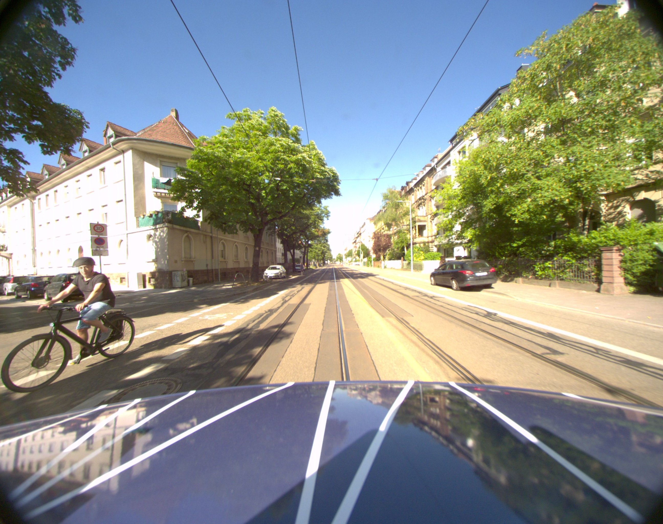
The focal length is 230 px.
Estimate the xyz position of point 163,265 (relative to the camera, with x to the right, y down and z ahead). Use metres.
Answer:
(-10.71, 0.06, 14.75)

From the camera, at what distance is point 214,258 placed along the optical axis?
2022 centimetres

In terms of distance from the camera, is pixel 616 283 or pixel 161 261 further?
pixel 161 261

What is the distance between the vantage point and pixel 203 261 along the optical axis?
18.5m

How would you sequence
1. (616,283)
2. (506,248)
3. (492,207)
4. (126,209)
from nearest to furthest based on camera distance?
1. (616,283)
2. (492,207)
3. (506,248)
4. (126,209)

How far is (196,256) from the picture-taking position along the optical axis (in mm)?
17605

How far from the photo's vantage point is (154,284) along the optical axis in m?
15.5

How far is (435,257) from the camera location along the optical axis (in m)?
31.2

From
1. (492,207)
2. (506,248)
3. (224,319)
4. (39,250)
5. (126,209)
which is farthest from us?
(39,250)

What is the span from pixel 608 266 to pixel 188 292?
1933 centimetres

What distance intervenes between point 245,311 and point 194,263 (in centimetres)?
1142

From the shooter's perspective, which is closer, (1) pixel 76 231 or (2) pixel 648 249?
(2) pixel 648 249

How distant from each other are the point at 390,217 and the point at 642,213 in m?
25.4

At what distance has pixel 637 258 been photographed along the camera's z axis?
7769 millimetres

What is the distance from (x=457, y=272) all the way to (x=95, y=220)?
27059 millimetres

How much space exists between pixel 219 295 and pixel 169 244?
5372mm

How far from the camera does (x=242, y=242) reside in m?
26.3

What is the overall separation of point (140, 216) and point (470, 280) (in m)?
20.4

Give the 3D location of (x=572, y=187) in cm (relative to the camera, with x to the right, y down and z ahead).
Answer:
(974, -312, 948)

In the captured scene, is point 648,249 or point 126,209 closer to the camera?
point 648,249

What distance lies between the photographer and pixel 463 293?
11.1m

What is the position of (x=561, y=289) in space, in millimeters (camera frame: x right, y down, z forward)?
(9888, 1072, 10072)

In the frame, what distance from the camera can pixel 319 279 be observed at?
22739 millimetres
